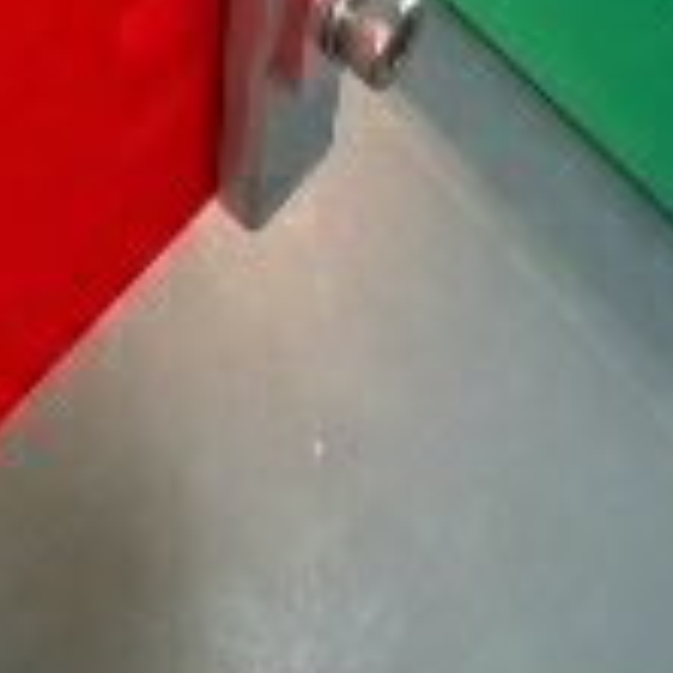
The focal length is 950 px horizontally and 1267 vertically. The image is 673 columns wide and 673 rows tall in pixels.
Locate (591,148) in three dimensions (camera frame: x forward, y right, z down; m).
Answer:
(0.296, 0.074, -0.042)

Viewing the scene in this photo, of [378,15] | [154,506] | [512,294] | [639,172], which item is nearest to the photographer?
[378,15]

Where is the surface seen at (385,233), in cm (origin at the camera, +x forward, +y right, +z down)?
(26.6, 1.3, -2.1)

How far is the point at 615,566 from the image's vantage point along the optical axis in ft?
0.778

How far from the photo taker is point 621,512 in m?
0.244

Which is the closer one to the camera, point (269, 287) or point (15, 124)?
point (15, 124)

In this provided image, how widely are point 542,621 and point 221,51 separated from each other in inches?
5.48

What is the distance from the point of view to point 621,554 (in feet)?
0.785

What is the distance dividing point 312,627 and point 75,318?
0.344 feet

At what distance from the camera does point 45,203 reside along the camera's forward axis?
0.360 feet

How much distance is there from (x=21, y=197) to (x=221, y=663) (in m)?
0.119

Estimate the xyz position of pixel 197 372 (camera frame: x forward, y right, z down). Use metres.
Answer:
(0.234, -0.035, 0.007)

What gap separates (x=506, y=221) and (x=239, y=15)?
16.5 cm

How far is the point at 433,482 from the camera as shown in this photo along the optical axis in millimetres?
236

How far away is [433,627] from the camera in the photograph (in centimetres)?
22.0

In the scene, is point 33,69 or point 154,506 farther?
point 154,506

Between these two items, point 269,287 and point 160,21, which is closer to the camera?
point 160,21

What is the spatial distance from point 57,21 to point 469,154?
0.200 metres

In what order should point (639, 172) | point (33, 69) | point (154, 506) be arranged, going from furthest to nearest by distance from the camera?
point (639, 172) → point (154, 506) → point (33, 69)

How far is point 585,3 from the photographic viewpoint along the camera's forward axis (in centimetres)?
27.9

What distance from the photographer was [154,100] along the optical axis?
120 millimetres

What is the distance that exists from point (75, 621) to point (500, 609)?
0.095 m

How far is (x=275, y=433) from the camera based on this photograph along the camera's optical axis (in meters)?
0.232
